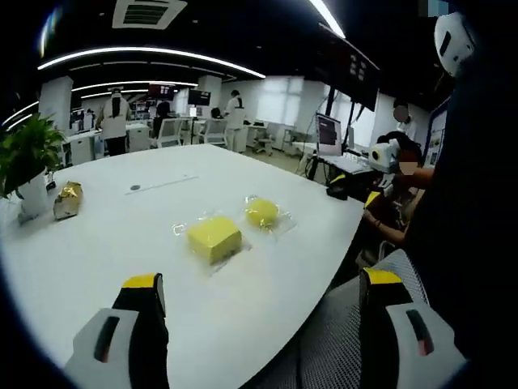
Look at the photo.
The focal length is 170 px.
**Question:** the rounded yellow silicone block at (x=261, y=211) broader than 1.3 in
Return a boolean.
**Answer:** true

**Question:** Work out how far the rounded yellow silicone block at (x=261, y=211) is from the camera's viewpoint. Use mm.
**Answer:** Roughly 414 mm from the viewpoint.

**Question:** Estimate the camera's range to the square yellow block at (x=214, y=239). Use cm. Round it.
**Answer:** Looks like 29 cm.

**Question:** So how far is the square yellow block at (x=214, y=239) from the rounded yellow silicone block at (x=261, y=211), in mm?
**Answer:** It's about 153 mm.

